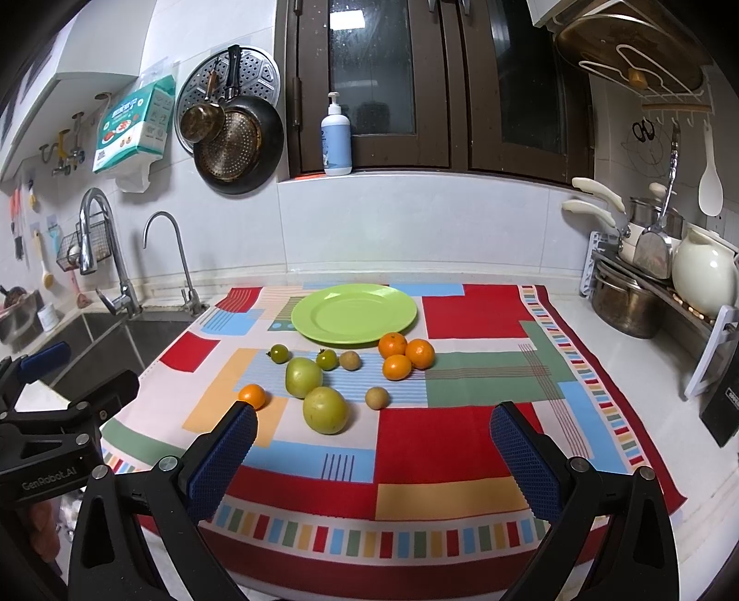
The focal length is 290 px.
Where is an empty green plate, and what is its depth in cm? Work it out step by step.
Position in the image: (355, 314)
Edge pixels: (291, 318), (417, 311)
Apparent span = √((417 - 291)² + (318 - 311)²) = 126 px
Real span ≈ 21.8 cm
Depth = focal length × real span / apparent span = 290 × 21.8 / 126 = 50.2 cm
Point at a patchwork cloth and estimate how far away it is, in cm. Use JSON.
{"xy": [462, 444], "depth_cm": 26.3}
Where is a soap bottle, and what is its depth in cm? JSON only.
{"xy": [336, 139], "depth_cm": 48.6}
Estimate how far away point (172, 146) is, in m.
0.474
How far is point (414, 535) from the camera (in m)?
0.181
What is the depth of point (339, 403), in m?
0.275
